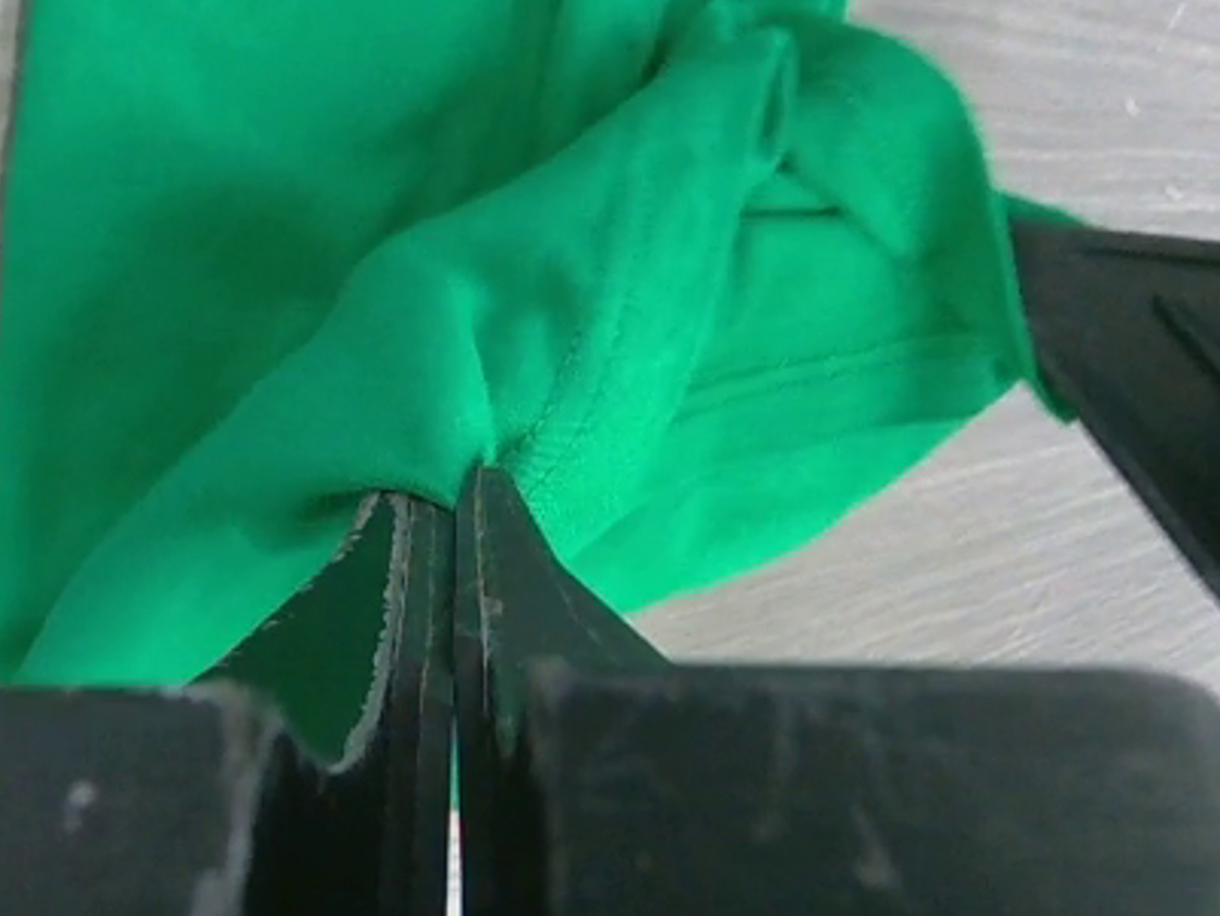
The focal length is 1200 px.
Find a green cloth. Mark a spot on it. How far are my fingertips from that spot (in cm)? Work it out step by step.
Where the fingertips would meet: at (447, 485), depth ≈ 14.9 cm
Green cloth: at (460, 132), depth ≈ 22.9 cm
Ahead = object depth - fingertip depth = 22.9 - 14.9 = 8.0 cm
Right of the fingertips ≈ 0.1 cm
Down from the fingertips ≈ -5.8 cm
Distance = sqrt(ahead^2 + right^2 + down^2) = sqrt(8.0^2 + 0.1^2 + (-5.8)^2) = 9.9 cm
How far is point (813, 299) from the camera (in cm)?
22.0
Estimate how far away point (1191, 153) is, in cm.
42.6
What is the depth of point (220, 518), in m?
0.163
